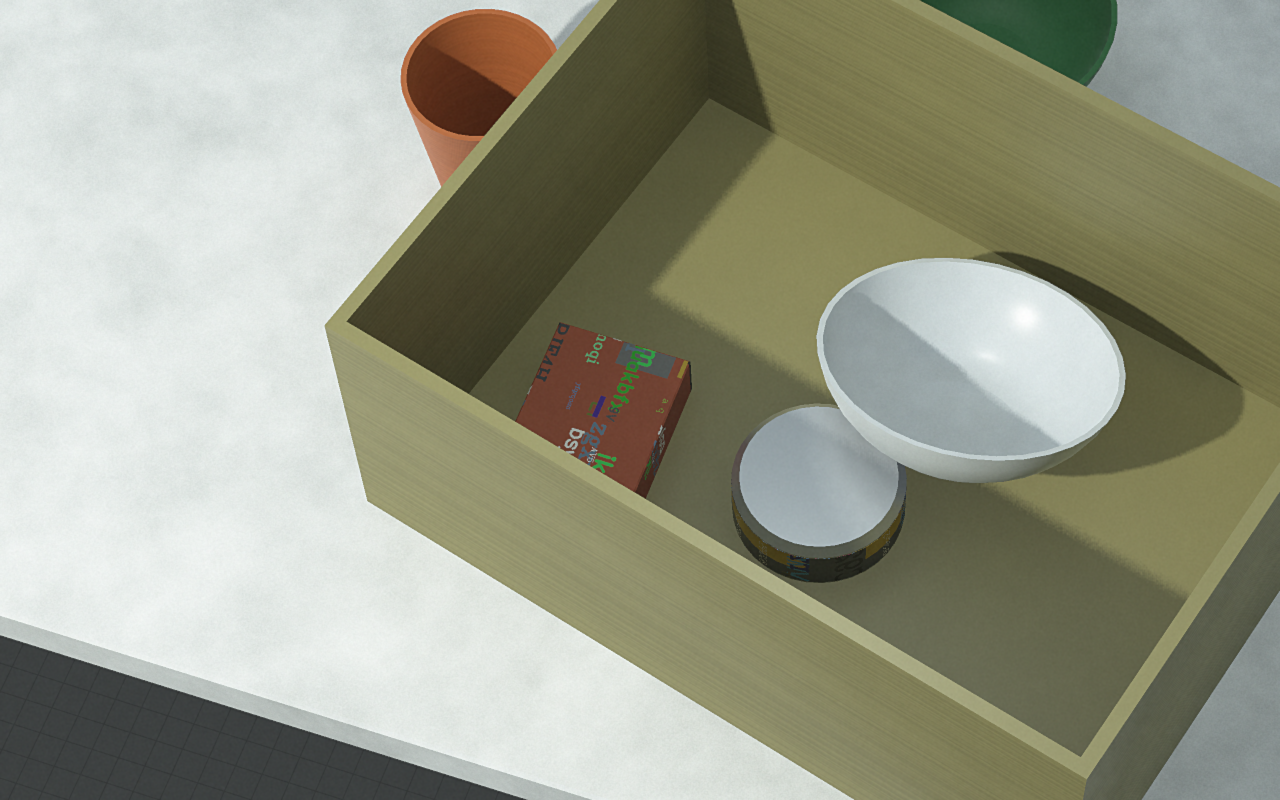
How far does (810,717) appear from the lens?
1.496 metres

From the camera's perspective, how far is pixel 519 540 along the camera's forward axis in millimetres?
1547

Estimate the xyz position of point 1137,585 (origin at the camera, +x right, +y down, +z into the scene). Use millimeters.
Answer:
(241, 90, 1589)

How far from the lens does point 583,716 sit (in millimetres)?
1571

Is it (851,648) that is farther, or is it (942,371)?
(942,371)

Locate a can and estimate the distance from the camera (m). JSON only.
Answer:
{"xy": [816, 496], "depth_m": 1.581}

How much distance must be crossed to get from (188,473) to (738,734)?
1.020 feet

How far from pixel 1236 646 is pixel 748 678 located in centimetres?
23.8

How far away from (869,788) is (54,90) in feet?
1.964

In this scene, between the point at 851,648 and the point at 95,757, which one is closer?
the point at 851,648

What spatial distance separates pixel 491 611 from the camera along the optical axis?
160.1 centimetres

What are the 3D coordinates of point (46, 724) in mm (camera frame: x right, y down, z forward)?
(-428, 234, 2368)

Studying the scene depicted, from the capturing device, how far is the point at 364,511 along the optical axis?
163.1 centimetres

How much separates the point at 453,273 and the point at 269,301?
0.165 m

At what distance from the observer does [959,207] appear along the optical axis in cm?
167.3

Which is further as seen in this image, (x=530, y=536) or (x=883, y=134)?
(x=883, y=134)

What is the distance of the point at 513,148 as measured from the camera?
155.2 centimetres

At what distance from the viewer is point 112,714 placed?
7.776 ft

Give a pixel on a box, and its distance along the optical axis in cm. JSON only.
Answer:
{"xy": [608, 403], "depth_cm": 161.9}
